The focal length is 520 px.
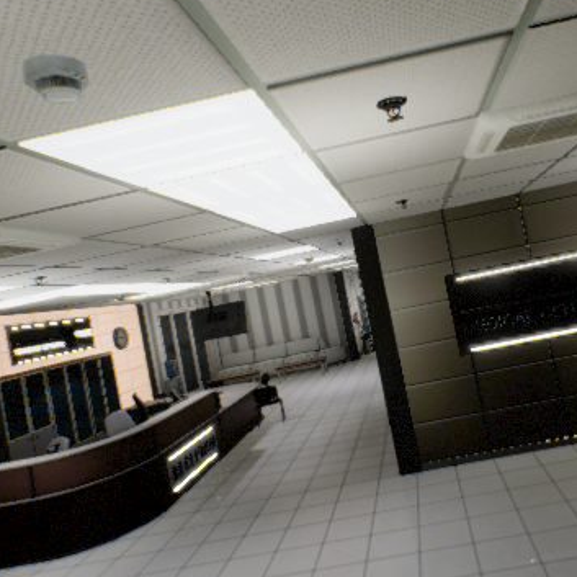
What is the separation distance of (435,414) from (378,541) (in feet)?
6.50

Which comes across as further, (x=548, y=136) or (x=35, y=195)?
(x=548, y=136)

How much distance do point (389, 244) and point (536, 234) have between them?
1918mm

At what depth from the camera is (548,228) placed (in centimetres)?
628

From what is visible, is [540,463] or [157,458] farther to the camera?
[157,458]

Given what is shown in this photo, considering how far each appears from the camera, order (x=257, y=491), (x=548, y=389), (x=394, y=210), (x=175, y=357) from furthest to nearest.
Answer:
(x=175, y=357) → (x=257, y=491) → (x=548, y=389) → (x=394, y=210)

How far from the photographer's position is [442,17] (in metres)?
1.60

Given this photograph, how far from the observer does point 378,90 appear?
2162 mm

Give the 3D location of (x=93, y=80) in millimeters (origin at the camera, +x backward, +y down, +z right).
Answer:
(-1761, -664, -599)

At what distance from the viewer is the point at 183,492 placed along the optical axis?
27.2ft

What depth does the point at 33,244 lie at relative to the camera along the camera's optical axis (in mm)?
4005

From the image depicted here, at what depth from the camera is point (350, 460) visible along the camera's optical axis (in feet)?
26.0

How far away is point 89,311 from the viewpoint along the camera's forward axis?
1311 cm

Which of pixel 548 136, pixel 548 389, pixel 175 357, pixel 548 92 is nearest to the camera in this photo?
pixel 548 92

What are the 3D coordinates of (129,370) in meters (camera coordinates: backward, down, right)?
(-14.27, 2.03, -3.85)

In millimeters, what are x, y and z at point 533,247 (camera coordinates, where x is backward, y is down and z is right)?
(-6328, -529, 3190)

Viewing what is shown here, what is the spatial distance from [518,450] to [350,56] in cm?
610

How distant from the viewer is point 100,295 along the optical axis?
1004cm

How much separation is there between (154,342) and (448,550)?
12170 millimetres

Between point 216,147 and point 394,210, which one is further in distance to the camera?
point 394,210

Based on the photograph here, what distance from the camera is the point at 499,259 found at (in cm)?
643

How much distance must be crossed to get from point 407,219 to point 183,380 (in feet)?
39.8

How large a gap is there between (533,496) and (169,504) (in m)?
5.02
